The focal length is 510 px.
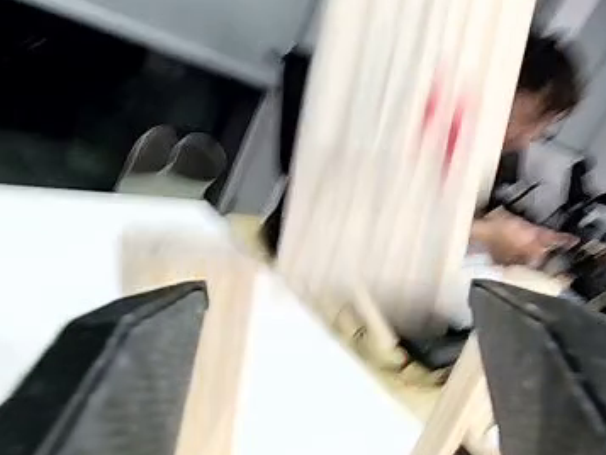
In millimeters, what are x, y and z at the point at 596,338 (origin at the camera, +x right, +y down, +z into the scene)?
(39, 15, 65)

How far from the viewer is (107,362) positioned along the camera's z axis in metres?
0.06

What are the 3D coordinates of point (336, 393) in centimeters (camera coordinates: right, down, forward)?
(3.3, 16.3, 49.5)

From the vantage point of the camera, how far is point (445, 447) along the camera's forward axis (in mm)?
256

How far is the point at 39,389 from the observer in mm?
61

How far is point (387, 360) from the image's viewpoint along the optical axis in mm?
593

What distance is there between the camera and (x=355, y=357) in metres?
0.58

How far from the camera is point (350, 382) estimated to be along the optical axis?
0.52m

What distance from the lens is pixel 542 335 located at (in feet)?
0.22

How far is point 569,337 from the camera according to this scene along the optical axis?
0.07 m

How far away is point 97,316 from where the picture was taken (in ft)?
0.25

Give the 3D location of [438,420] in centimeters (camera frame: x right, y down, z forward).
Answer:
(7.0, 10.0, 25.6)
